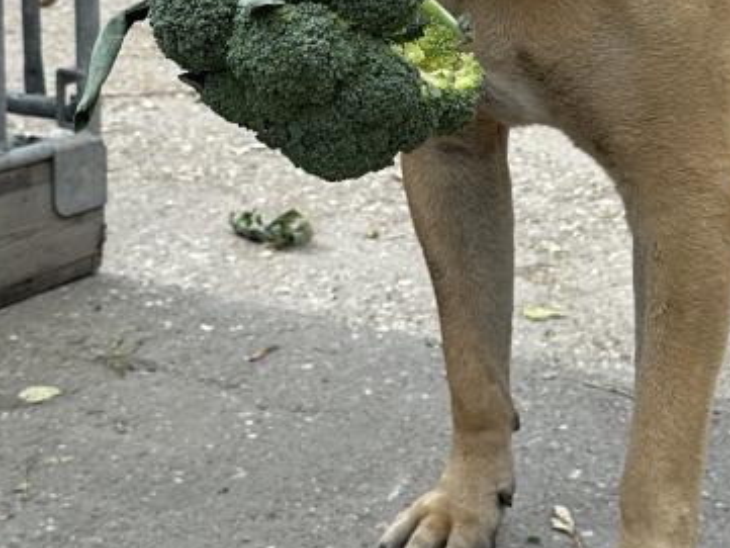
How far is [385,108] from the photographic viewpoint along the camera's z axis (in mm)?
2090

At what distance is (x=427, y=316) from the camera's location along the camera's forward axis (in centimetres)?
415

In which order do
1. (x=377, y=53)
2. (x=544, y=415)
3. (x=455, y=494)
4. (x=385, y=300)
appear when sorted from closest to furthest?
(x=377, y=53), (x=455, y=494), (x=544, y=415), (x=385, y=300)

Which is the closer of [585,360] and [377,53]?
[377,53]

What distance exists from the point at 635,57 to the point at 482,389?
2.61 feet

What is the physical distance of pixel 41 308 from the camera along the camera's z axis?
13.5 feet

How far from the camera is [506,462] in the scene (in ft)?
9.90

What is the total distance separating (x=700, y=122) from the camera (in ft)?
8.08

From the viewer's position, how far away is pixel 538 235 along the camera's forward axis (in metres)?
4.85

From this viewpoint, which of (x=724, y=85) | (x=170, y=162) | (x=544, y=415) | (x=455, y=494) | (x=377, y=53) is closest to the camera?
(x=377, y=53)

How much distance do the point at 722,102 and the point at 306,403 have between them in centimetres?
143

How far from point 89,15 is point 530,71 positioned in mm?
1972

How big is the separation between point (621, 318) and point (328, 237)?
994mm

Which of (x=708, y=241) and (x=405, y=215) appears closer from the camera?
(x=708, y=241)

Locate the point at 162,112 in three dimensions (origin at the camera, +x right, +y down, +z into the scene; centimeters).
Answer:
(-75, -61, 610)

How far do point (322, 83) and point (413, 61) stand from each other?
185mm

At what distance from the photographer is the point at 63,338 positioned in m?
3.94

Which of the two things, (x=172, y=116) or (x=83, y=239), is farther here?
(x=172, y=116)

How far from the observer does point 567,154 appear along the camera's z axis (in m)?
5.70

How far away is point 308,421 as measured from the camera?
139 inches

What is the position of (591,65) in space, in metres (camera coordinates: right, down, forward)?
(0.34, -0.32, 2.42)

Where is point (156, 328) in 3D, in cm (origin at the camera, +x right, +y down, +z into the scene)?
(-51, 13, 401)

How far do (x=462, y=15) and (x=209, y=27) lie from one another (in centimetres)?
49
